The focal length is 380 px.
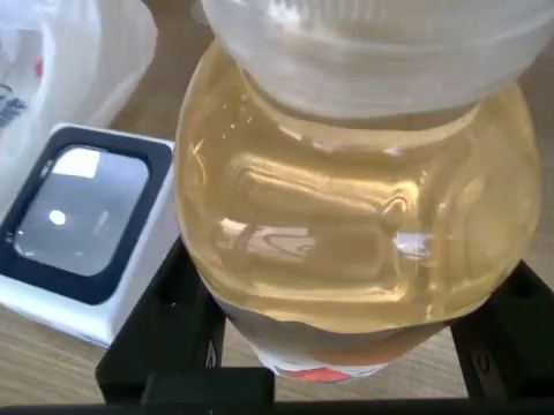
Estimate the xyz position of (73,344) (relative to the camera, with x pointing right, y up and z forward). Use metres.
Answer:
(-0.120, -0.081, 0.226)

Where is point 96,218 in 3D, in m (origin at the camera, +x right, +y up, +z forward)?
(-0.094, -0.006, 0.199)

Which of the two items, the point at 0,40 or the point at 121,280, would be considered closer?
the point at 121,280

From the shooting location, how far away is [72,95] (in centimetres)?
26.8

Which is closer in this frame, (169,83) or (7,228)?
(7,228)

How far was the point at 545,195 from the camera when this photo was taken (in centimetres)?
22.4

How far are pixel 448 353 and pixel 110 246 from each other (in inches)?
7.10

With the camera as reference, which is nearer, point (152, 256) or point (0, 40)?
point (152, 256)

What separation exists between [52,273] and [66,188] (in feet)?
0.16

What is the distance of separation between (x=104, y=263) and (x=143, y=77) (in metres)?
0.20

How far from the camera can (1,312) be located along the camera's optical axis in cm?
24.3

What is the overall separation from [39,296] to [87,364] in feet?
0.18

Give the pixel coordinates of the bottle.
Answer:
(353, 208)

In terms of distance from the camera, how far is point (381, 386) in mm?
187

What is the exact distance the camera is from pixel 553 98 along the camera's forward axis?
0.26 meters

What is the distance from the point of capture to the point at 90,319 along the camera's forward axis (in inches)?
7.10

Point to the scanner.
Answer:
(72, 231)

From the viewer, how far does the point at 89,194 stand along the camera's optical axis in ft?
0.68

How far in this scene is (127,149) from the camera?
0.705 feet
